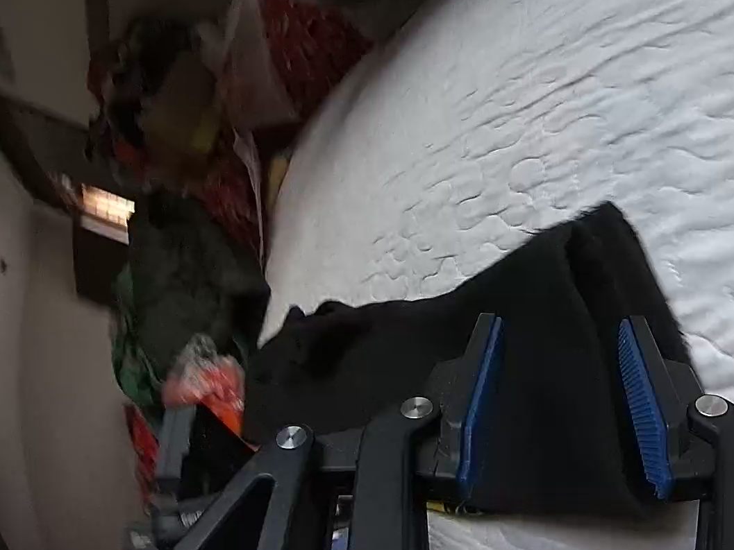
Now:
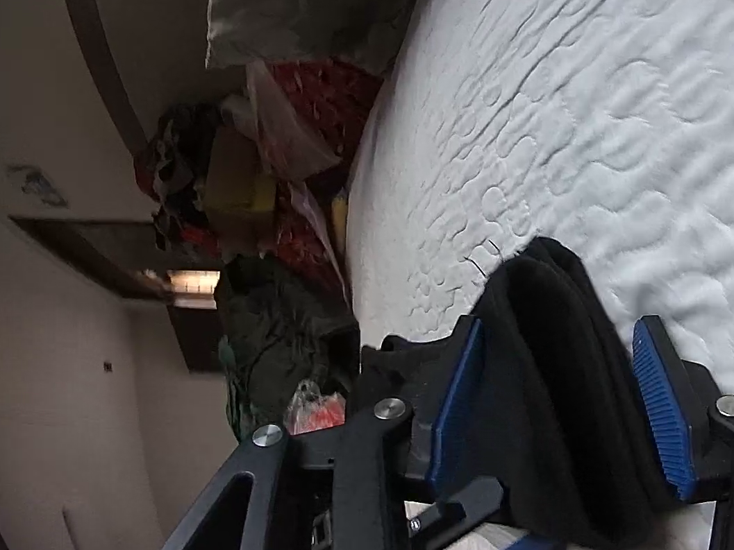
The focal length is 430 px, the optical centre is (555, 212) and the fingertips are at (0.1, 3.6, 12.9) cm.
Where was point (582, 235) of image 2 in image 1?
[646, 212]
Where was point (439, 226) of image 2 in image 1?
[442, 189]
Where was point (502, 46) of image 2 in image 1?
[574, 33]
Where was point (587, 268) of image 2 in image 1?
[646, 244]
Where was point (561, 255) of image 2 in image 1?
[619, 229]
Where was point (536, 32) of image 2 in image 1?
[622, 29]
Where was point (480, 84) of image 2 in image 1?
[538, 62]
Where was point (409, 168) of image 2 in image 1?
[407, 130]
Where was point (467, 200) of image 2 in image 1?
[491, 167]
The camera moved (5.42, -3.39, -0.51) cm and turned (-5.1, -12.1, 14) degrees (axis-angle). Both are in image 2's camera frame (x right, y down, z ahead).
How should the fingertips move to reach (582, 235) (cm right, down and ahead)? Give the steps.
Match in image 1: (646, 212)
Lens distortion: small
Corrected for the turn = (646, 212) rotated by (5.1, 12.1, -14) degrees = (739, 137)
Shift in x = 739 − 582 = 157 px
Pixels from centre = 739 − 555 = 184 px
Depth = (focal length × move right − pixels from centre × move ahead) / shift = (430 × 5.42 − 184 × (-0.51)) / 157 = (2330.6 − (-93.84)) / 157 = 2424.44 / 157 = 15.4 cm
Right of the camera = (x − centre x) × depth / focal length = (582 − 555) × 15.4 / 430 = 1.0 cm
Down from the camera = (y − centre y) × depth / focal length = (235 − 212) × 15.4 / 430 = 0.8 cm
From the fingertips = (right, down, depth) − fingertips = (1.0, 0.8, 15.4) − (0.1, 3.6, 12.9) = (0.9, -2.8, 2.5) cm
Is that point where the fingertips would close? no
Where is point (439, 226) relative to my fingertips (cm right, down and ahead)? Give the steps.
Match in image 1: (442, 189)
Lens distortion: small
Corrected for the turn = (442, 189) rotated by (5.1, 12.1, -14) degrees = (527, 168)
Shift in x = 527 − 439 = 88 px
Pixels from centre = 527 − 555 = -28 px
Depth = (focal length × move right − pixels from centre × move ahead) / shift = (430 × 5.42 − (-28) × (-0.51)) / 88 = (2330.6 − 14.28) / 88 = 2316.32 / 88 = 26.3 cm
Right of the camera ≈ -7.4 cm
Down from the camera ≈ 0.9 cm
From the fingertips = (right, down, depth) − fingertips = (-7.4, 0.9, 26.3) − (0.1, 3.6, 12.9) = (-7.5, -2.7, 13.4) cm
Is that point where the fingertips would close? no
